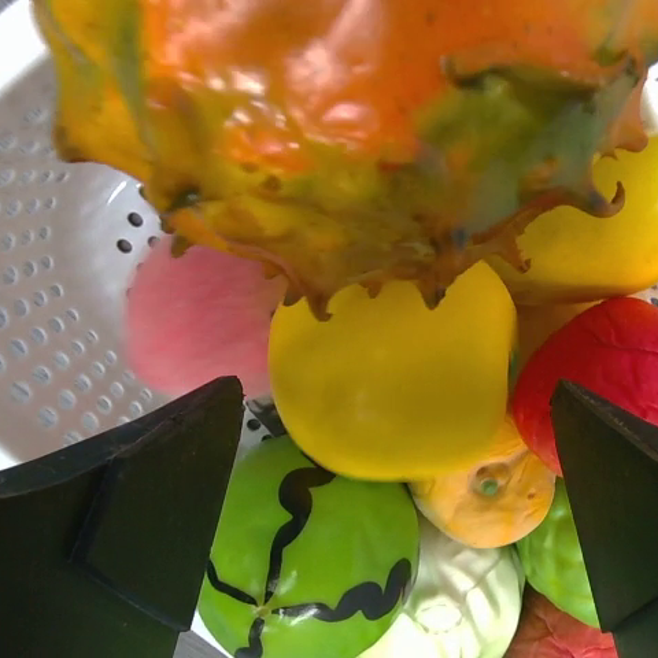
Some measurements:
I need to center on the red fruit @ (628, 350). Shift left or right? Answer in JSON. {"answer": "right"}
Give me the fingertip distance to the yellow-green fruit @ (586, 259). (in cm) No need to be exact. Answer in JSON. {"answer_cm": 7}
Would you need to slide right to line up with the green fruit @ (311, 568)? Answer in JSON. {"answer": false}
